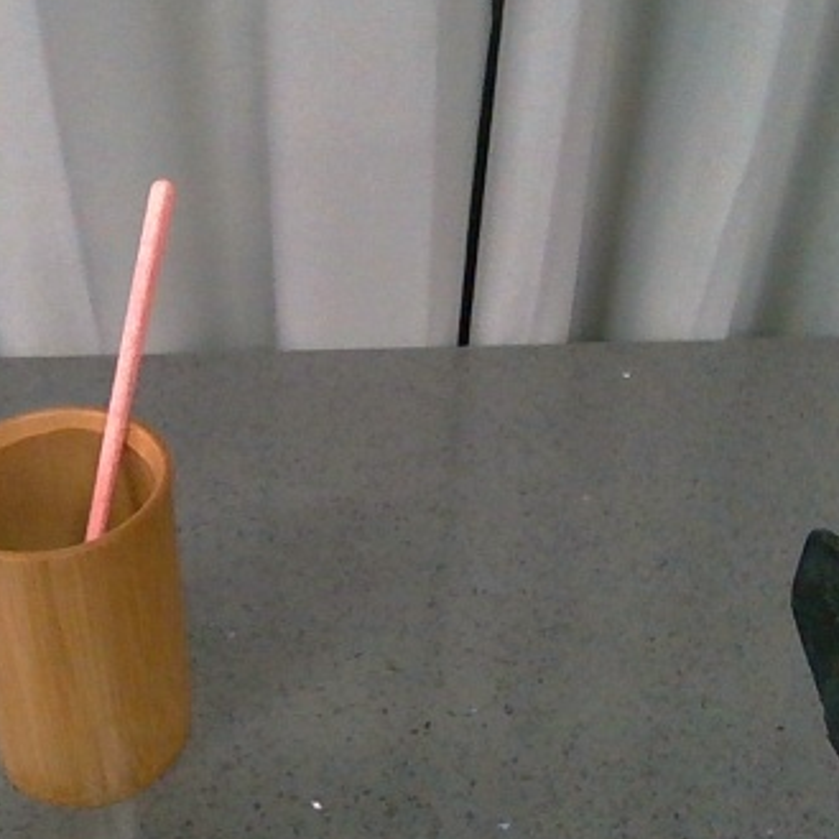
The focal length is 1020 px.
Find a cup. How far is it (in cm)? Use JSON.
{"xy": [72, 623], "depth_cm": 32.4}
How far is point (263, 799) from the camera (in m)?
0.379
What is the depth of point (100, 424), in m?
0.370
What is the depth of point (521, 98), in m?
0.579
